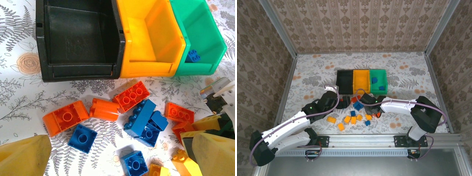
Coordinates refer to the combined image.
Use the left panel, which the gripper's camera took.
How far do I need to slide sideways to line up with the bins at (146, 40) (cm)?
Answer:
6.3 centimetres right.
How far forward must the end effector still travel before its fingertips come level with the bins at (146, 40) (cm)?
Answer:
28.1 centimetres.
Along the tool's up/down axis, how far is the bins at (146, 40) from the gripper's pointing line (cm)?
Answer:
2.6 centimetres up.
